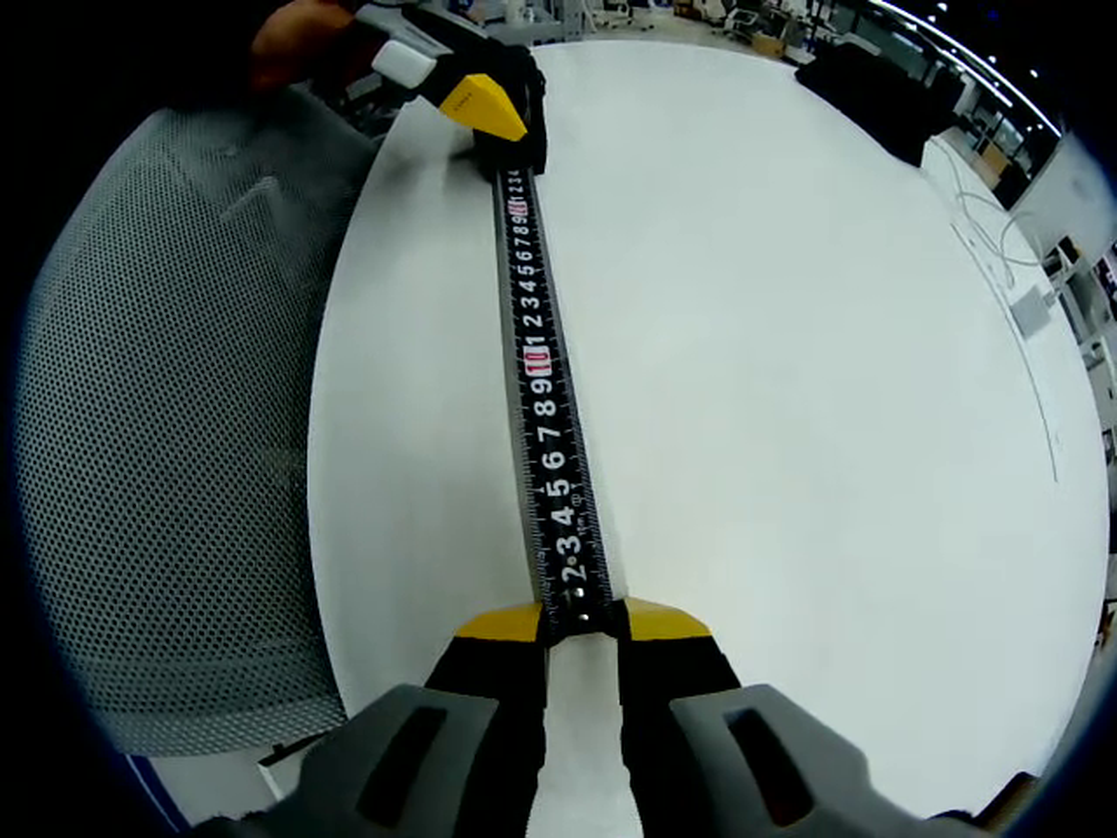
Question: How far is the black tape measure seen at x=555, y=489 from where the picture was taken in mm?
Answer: About 127 millimeters

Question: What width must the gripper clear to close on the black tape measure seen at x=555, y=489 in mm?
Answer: About 24 millimeters

